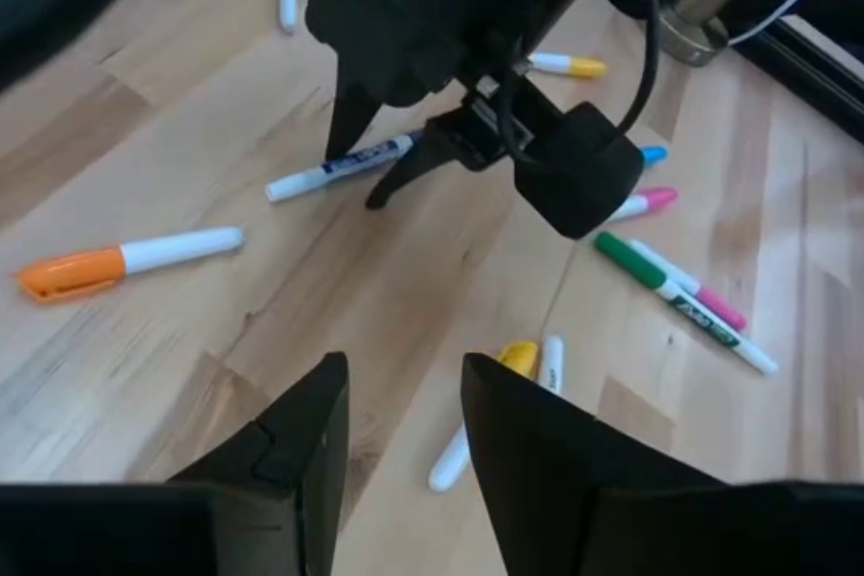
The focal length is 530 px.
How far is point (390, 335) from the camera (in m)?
0.244
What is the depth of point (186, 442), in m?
0.195
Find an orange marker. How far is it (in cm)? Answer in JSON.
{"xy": [55, 279], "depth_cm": 19.8}
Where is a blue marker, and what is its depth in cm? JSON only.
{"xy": [368, 157], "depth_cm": 27.6}
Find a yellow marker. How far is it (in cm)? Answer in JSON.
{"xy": [550, 63], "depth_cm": 38.0}
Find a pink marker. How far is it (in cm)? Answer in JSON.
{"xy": [652, 198], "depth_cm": 34.5}
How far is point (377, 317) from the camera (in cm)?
24.6
